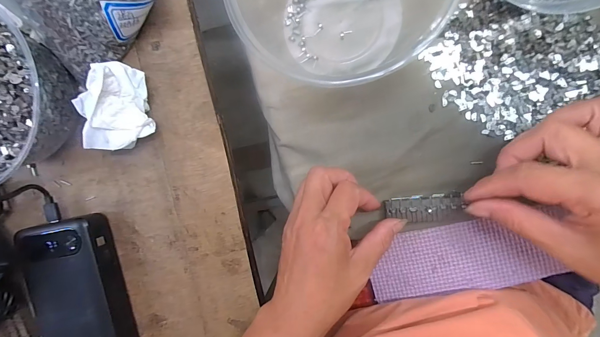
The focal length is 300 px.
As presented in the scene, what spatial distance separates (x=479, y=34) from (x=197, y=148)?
24.1 cm

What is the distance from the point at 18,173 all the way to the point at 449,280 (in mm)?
389

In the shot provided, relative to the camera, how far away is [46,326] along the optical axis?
10.54 inches

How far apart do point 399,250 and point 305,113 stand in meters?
0.145

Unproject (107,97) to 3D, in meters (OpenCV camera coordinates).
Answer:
(-0.143, -0.053, 0.223)

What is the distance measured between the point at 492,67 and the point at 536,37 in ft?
0.110

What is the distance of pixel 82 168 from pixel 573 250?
36.7 cm

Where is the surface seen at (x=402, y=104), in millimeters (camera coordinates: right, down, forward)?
(84, -52, 249)

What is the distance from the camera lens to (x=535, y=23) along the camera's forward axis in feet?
0.739

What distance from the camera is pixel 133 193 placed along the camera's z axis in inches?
10.31

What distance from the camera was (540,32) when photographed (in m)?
0.224

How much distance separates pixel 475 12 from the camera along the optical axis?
0.241 m

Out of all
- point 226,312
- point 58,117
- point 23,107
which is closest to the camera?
point 23,107

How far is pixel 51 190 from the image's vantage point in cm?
26.4

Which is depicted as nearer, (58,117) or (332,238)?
(332,238)

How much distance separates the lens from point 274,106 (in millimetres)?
273

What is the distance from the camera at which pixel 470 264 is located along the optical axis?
25.7 centimetres

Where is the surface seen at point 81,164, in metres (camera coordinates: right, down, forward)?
(-0.192, -0.003, 0.265)

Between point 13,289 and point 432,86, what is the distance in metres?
0.400

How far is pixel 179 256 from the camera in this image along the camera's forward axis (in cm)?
26.2

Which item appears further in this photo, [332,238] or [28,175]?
[28,175]

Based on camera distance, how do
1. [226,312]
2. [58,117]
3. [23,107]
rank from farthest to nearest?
[226,312]
[58,117]
[23,107]

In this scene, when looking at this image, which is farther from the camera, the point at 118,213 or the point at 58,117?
the point at 118,213
